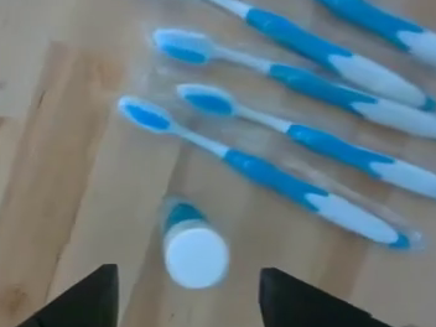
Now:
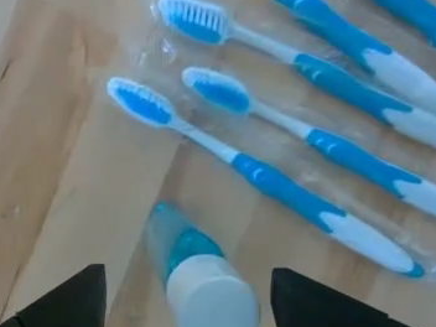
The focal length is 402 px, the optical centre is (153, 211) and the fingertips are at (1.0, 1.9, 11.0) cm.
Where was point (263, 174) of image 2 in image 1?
[251, 164]
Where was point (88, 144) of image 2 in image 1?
[107, 151]
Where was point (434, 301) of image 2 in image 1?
[424, 268]
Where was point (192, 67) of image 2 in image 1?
[184, 83]
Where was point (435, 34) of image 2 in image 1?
[393, 37]
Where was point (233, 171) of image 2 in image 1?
[226, 164]
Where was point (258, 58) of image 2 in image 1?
[239, 71]
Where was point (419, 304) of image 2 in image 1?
[411, 272]
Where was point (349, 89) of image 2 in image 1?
[320, 89]
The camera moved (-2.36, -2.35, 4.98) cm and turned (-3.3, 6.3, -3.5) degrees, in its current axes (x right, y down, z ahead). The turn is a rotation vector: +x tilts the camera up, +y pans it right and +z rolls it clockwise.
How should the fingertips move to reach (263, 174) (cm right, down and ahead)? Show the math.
In image 1: (251, 164)
Lens distortion: small
With the camera's turn undone = (251, 164) rotated by (3.3, -6.3, 3.5) degrees = (209, 146)
Shift in x = 209 - 263 = -54 px
Pixels from centre = 209 - 153 = 56 px
Depth = (focal length * move right - pixels from centre * move ahead) / shift = (402 * (-2.36) - 56 * 4.98) / (-54) = (-948.72 - 278.88) / (-54) = -1227.6 / (-54) = 22.7 cm
Right of the camera = (x - centre x) * depth / focal length = (263 - 153) * 22.7 / 402 = 6.2 cm
Down from the camera = (y - centre y) * depth / focal length = (174 - 211) * 22.7 / 402 = -2.1 cm
Offset = (right, down, depth) - fingertips = (6.2, -2.1, 22.7) - (1.0, 1.9, 11.0) = (5.2, -4.0, 11.7) cm
Would closing now pinch that exact spot? no
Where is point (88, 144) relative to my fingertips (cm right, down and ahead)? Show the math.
In image 1: (107, 151)
Lens distortion: small
With the camera's turn undone = (107, 151) rotated by (3.3, -6.3, 3.5) degrees = (65, 122)
Shift in x = 65 - 88 = -23 px
Pixels from centre = 65 - 153 = -88 px
Depth = (focal length * move right - pixels from centre * move ahead) / shift = (402 * (-2.36) - (-88) * 4.98) / (-23) = (-948.72 - (-438.24)) / (-23) = -510.48 / (-23) = 22.2 cm
Right of the camera = (x - centre x) * depth / focal length = (88 - 153) * 22.2 / 402 = -3.6 cm
Down from the camera = (y - centre y) * depth / focal length = (144 - 211) * 22.2 / 402 = -3.7 cm
Offset = (right, down, depth) - fingertips = (-3.6, -3.7, 22.2) - (1.0, 1.9, 11.0) = (-4.6, -5.6, 11.2) cm
Would closing now pinch that exact spot? no
